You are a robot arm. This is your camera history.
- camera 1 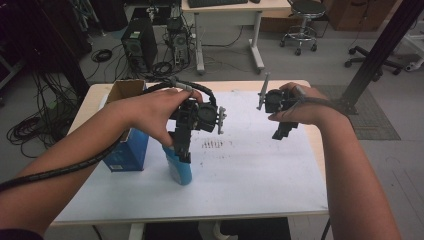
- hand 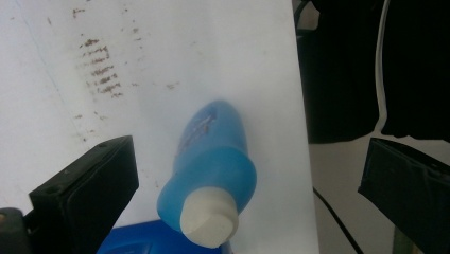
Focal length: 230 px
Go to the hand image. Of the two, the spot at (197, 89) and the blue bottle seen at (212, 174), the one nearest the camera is the blue bottle seen at (212, 174).
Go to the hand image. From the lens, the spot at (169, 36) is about 0.27 m away.
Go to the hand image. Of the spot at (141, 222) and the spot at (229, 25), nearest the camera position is the spot at (229, 25).
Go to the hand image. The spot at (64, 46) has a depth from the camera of 0.27 m.
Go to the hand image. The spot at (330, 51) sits 0.34 m from the camera.
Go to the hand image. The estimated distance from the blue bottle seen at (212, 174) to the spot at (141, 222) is 0.26 m.
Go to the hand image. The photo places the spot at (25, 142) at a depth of 0.30 m.
